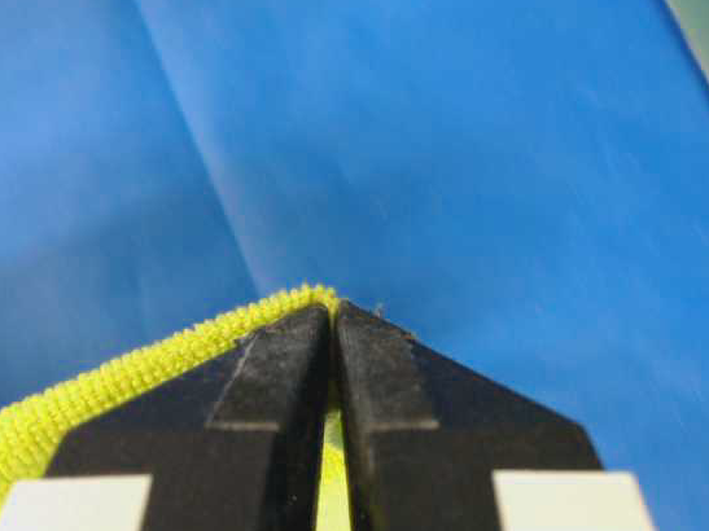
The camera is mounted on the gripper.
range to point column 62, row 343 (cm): 25.5
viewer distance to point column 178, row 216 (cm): 27.2
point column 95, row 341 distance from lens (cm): 25.7
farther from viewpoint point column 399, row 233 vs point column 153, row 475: point column 399, row 233
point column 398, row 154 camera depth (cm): 28.7
